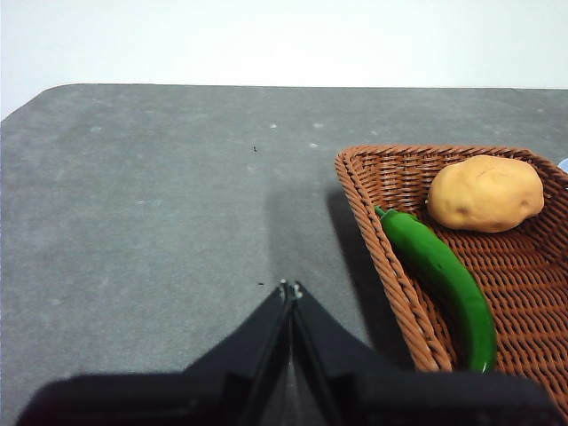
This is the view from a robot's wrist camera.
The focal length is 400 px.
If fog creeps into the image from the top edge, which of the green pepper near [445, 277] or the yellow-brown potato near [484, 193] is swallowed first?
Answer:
the yellow-brown potato
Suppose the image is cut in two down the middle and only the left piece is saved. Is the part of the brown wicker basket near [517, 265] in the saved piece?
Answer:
no
